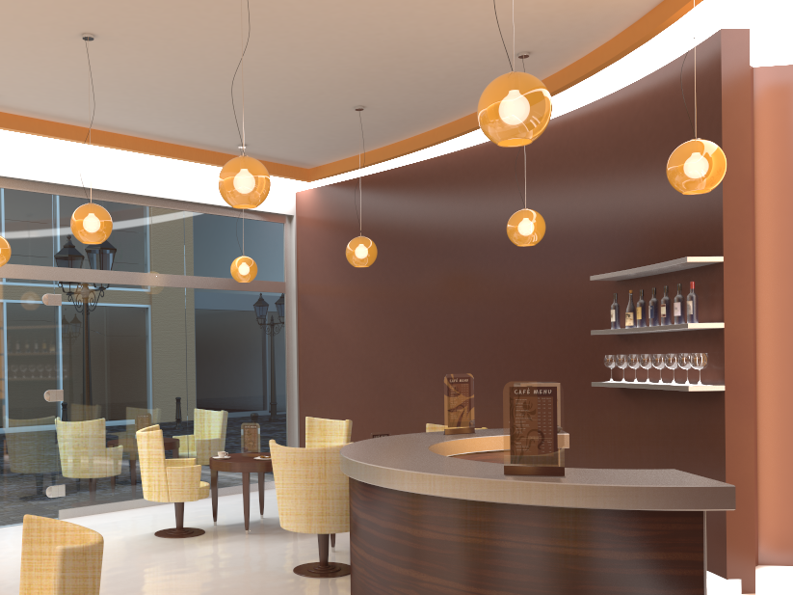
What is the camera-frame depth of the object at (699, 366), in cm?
583.8
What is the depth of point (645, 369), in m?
6.441
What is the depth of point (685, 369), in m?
5.944
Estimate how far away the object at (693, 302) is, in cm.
591.8
